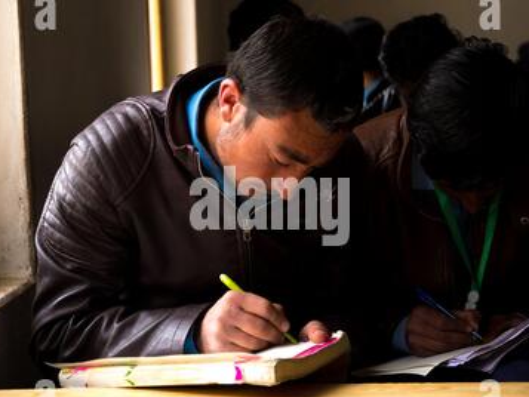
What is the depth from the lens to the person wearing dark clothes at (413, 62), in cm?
299.2
